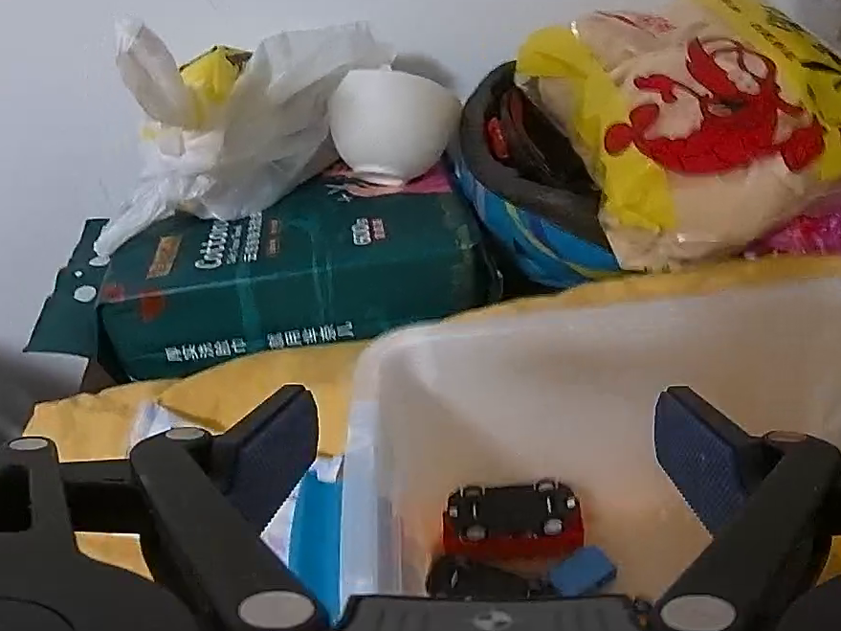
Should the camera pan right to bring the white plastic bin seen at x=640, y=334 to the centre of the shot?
Yes
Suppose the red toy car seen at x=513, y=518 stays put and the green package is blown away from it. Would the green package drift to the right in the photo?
No
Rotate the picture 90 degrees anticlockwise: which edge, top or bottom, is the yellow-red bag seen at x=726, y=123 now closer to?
Top
